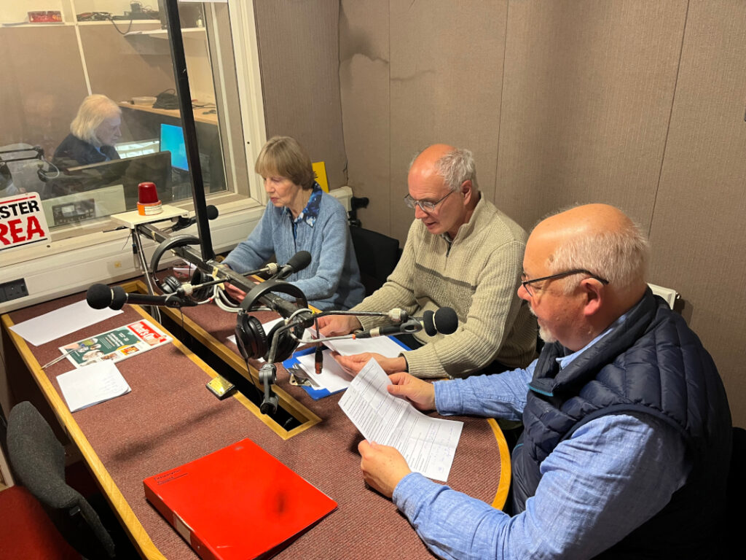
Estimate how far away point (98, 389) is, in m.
1.682
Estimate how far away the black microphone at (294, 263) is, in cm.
141.1
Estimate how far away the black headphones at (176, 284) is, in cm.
162.5
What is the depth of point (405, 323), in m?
1.231
